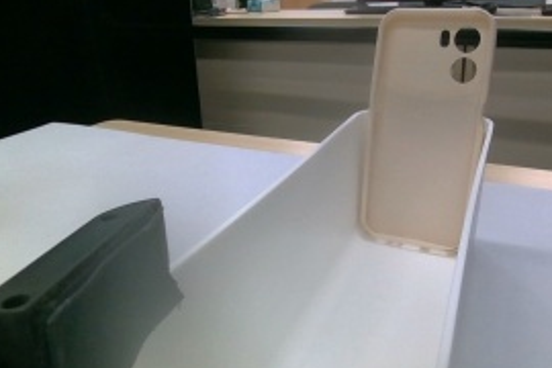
> Is the phone case at (434, 41)'s width bigger than 7 inches?
Options: No | Yes
No
> what length is the phone case at (434, 41)
Options: 7 inches | 3 inches
7 inches
> For this image, determine the depth of the phone case at (434, 41).
Options: 6 inches | 8 inches | 12 inches | 4 inches
12 inches
